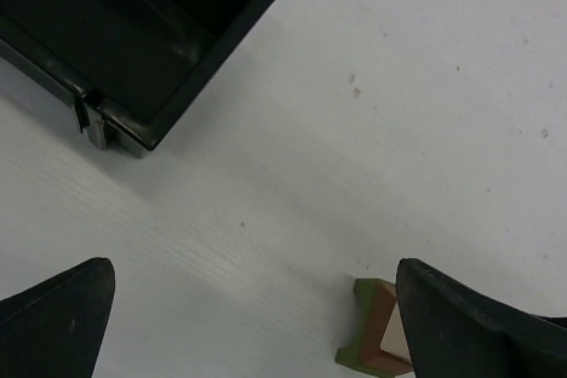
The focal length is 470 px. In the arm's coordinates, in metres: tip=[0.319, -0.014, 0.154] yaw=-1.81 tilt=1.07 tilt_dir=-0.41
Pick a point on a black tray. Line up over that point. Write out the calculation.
Black tray: pixel (119, 13)
Where the gripper would land: (185, 301)
Offset right in the image ~ -0.050 m
Offset up in the image ~ 0.179 m
Image right, in the arm's axes = (cos(yaw), sin(yaw)) = (cos(-1.81), sin(-1.81)) = (-0.237, -0.972)
Image up, in the arm's axes = (-sin(yaw), cos(yaw)) = (0.972, -0.237)
Move = offset right * image right + offset up * image up = -0.050 * (-0.237, -0.972) + 0.179 * (0.972, -0.237) = (0.186, 0.006) m
Target = tip + move = (0.319, -0.014) + (0.186, 0.006) = (0.505, -0.008) m
Distance to move = sqrt(0.186**2 + 0.006**2) = 0.186 m
Lined up to begin with (within 0.02 m)? 0.186 >= 0.02, so no
